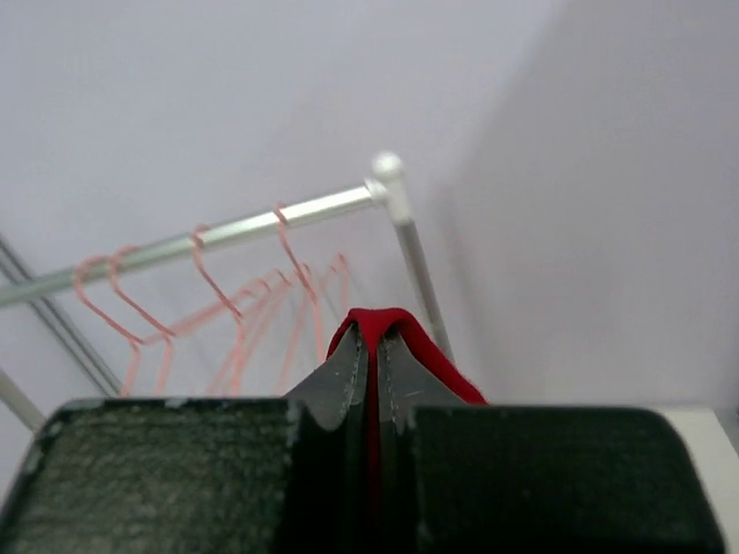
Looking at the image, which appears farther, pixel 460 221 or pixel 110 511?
pixel 460 221

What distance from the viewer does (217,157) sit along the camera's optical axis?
630 millimetres

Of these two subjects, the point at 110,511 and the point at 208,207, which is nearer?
the point at 110,511

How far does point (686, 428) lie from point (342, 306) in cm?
58.5

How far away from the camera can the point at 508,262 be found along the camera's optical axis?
2.147ft

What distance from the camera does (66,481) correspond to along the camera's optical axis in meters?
0.035

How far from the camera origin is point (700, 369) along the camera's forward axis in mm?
714

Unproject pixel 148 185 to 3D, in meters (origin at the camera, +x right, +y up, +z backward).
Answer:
(-0.340, 0.127, -0.675)

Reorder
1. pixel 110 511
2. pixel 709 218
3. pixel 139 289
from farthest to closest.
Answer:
pixel 139 289 > pixel 709 218 > pixel 110 511

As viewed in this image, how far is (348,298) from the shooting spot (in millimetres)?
737

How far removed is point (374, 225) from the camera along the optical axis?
651mm

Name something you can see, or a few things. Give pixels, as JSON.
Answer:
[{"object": "hangers", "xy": [241, 306]}]

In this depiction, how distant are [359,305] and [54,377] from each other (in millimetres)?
648

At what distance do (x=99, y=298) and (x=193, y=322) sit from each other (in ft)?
0.636

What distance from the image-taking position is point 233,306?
784 mm

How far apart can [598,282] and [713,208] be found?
168 millimetres

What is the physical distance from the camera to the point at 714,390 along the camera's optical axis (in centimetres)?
73.3

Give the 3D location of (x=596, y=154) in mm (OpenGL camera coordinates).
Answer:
(281, 142, -546)
